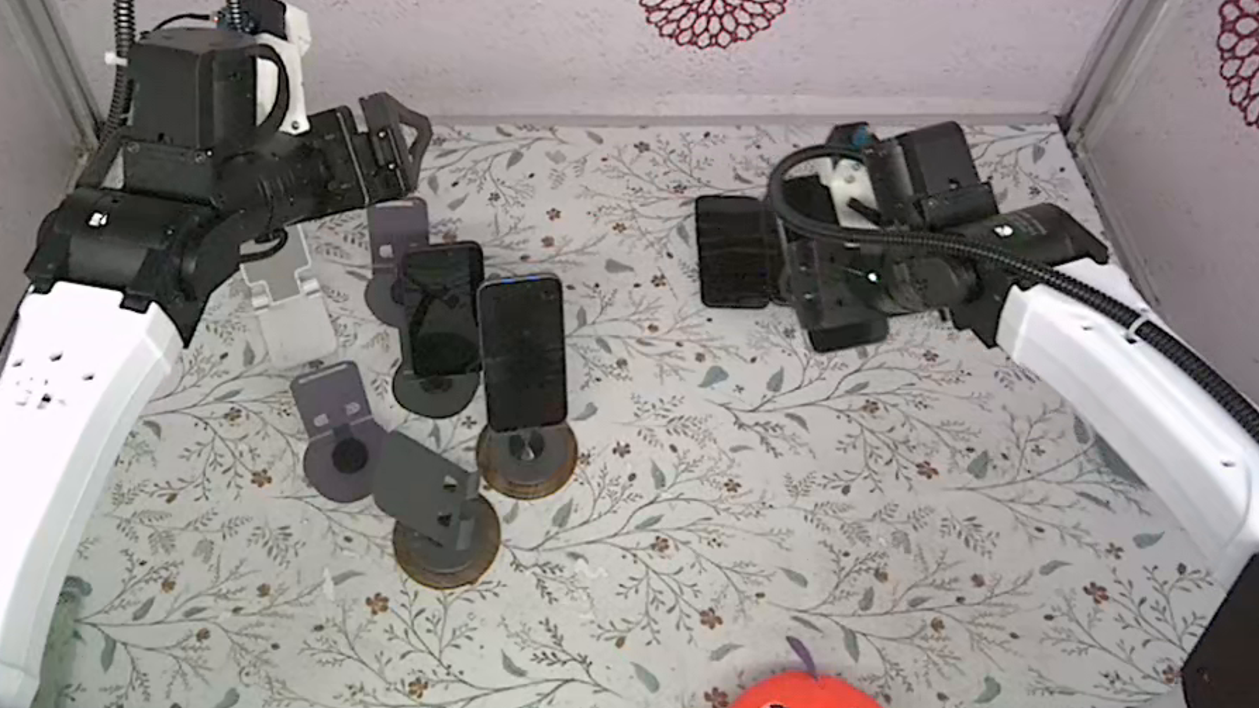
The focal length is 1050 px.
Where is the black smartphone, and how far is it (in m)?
(733, 266), 1.102 m
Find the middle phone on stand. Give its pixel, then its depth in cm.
(527, 317), 86.8 cm
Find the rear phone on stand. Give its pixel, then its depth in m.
(442, 286), 1.069 m
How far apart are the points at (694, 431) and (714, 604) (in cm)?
16.3
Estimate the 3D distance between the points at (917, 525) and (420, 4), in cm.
73.1
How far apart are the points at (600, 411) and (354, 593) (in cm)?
27.7
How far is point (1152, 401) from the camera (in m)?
0.510
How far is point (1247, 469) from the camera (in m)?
0.473
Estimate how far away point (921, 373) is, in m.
1.029
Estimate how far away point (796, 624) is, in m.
0.871
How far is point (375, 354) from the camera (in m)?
1.043
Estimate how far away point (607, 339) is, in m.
1.055
